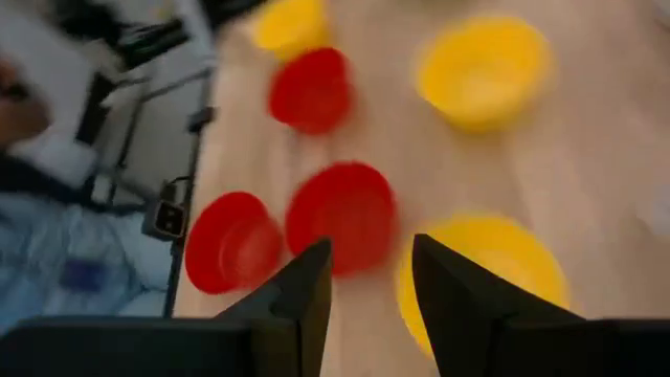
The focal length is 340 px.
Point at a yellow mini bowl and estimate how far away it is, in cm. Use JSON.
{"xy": [485, 64], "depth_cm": 37.0}
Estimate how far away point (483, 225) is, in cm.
27.7
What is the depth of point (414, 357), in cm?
29.4
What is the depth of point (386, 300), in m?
0.324
